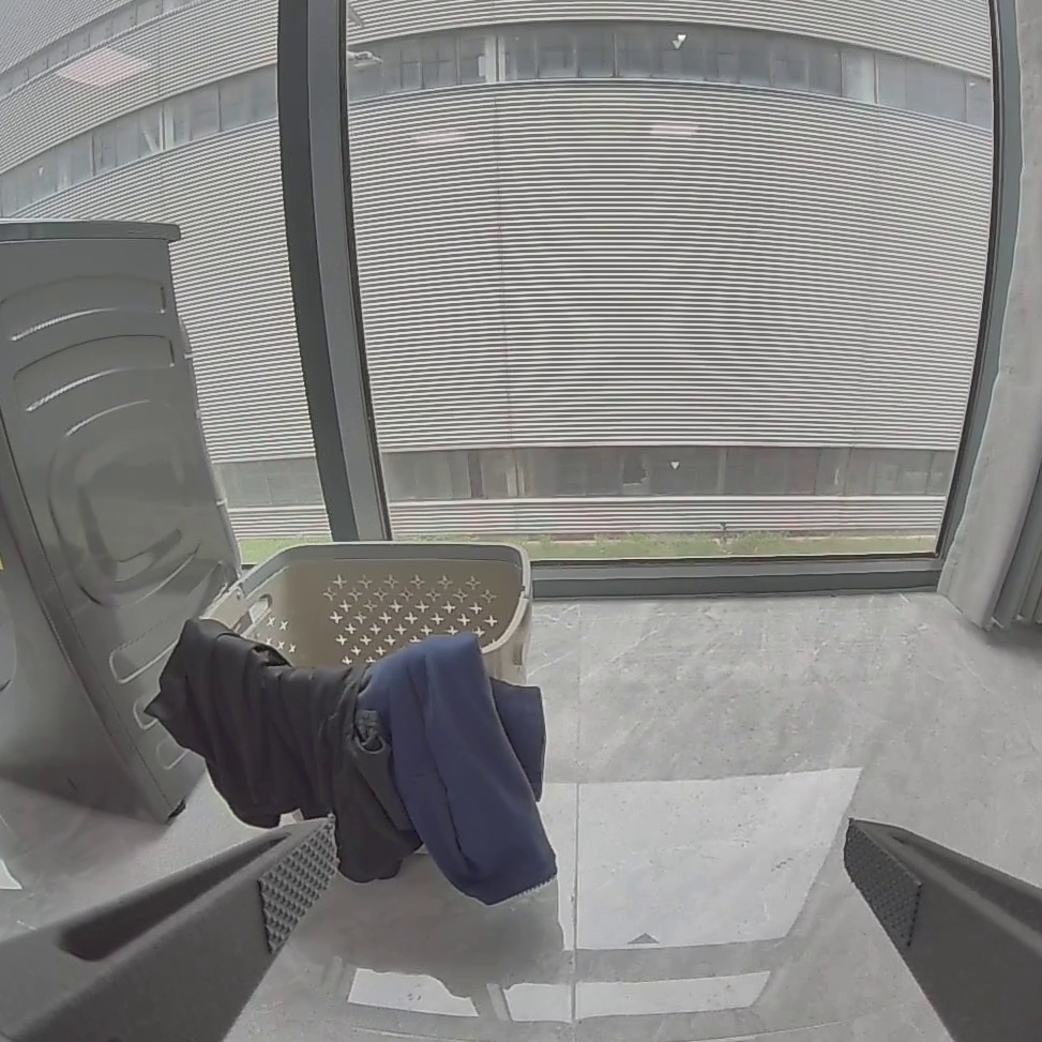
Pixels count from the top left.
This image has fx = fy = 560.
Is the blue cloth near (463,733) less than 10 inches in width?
yes
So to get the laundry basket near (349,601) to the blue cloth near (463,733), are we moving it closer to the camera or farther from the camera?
closer
